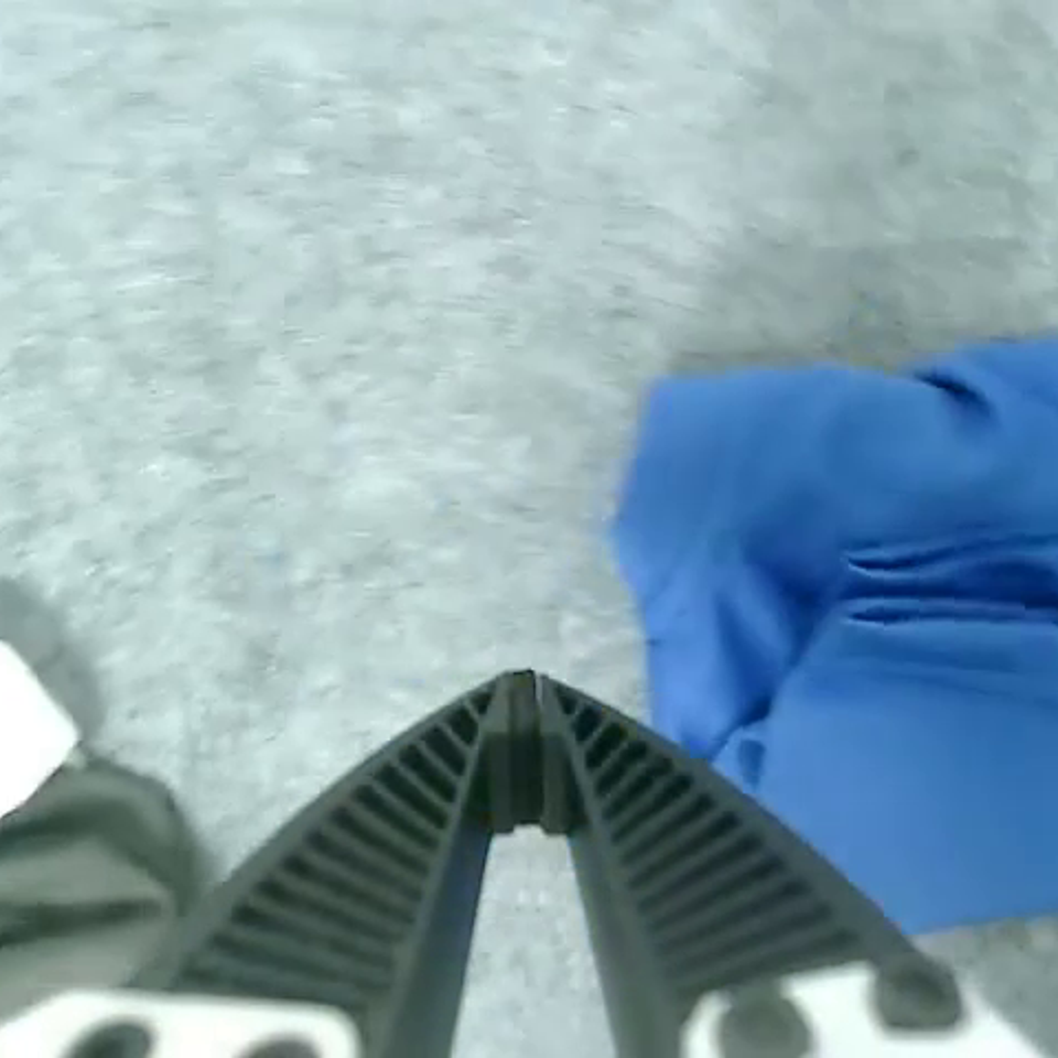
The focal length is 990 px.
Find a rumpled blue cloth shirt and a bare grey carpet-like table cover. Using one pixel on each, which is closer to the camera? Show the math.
Rumpled blue cloth shirt: at (997, 642), depth: about 21.0 cm
Bare grey carpet-like table cover: at (294, 333), depth: about 24.7 cm
Compare the depths: 21.0 < 24.7
Closer to the camera: rumpled blue cloth shirt
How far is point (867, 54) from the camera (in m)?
0.24
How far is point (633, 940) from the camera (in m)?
0.09
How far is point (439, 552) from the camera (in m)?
0.24
